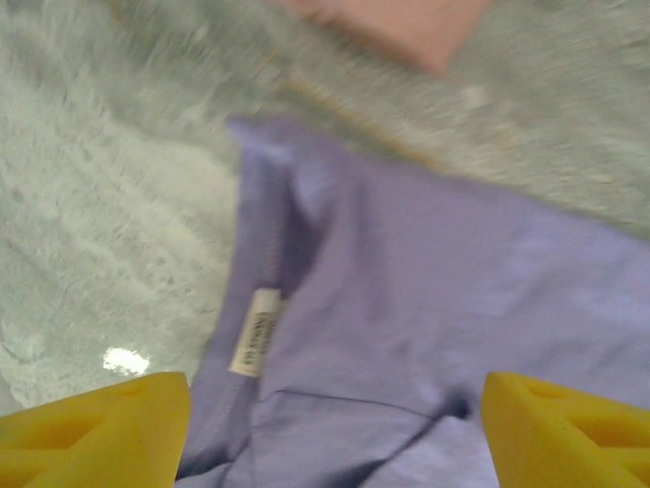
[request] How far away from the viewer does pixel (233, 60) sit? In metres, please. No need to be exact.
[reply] 0.17
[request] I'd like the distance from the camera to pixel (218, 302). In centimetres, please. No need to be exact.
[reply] 18
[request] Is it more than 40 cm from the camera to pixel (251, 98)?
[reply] no
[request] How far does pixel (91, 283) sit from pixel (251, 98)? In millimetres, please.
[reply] 107
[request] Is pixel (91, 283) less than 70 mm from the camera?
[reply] no
